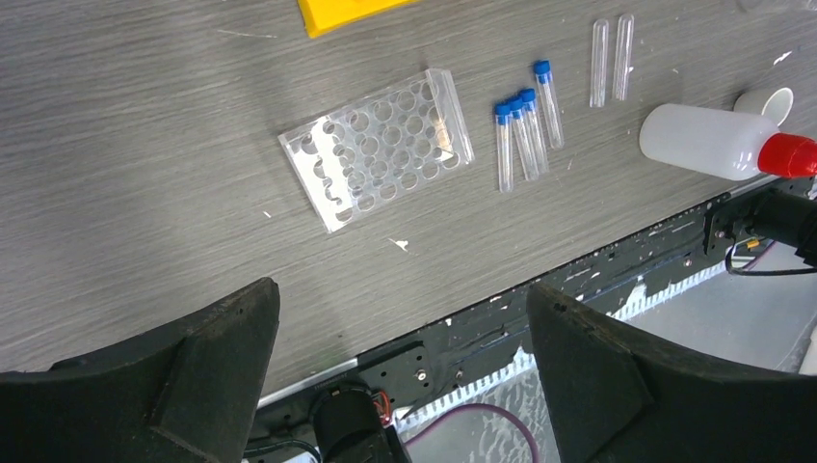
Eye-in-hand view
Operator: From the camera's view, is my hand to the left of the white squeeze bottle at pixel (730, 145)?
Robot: yes
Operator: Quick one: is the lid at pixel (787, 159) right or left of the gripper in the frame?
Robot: right
